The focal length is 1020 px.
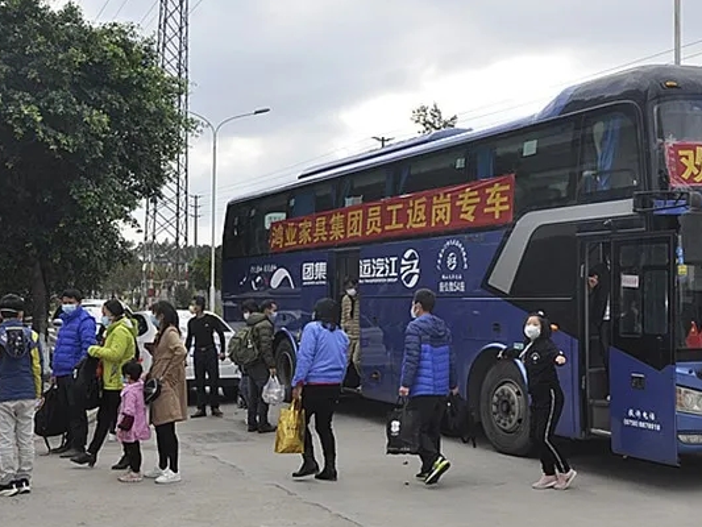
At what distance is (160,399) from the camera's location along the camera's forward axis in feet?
30.7

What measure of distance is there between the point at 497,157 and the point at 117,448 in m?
5.47

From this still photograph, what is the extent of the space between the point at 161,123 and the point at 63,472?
11.5m

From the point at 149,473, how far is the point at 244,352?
3.44 metres

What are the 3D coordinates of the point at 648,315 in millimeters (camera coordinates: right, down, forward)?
(2672, 467, 9009)

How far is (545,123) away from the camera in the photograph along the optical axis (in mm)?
10516

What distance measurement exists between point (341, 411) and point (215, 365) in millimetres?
2256

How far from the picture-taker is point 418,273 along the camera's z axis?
12.7 metres

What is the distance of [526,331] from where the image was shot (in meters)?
9.25

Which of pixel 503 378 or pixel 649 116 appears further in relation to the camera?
pixel 503 378

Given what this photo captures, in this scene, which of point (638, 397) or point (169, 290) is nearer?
point (638, 397)

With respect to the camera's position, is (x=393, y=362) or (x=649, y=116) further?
(x=393, y=362)

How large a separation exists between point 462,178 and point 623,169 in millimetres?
2908

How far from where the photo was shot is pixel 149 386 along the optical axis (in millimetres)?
9511

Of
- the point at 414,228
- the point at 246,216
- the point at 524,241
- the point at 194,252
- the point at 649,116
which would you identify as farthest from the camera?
the point at 194,252

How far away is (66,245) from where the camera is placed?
19671mm

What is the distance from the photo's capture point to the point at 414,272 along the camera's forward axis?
12812 millimetres

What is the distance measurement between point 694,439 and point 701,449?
121 mm

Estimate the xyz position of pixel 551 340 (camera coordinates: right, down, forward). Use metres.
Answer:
(1.84, 0.71, 9.26)

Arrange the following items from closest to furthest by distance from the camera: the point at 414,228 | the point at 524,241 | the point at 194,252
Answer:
the point at 524,241, the point at 414,228, the point at 194,252

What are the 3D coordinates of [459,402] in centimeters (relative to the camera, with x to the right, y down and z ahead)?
(110, 141, 1028)

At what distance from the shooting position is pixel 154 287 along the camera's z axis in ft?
148

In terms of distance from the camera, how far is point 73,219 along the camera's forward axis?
749 inches
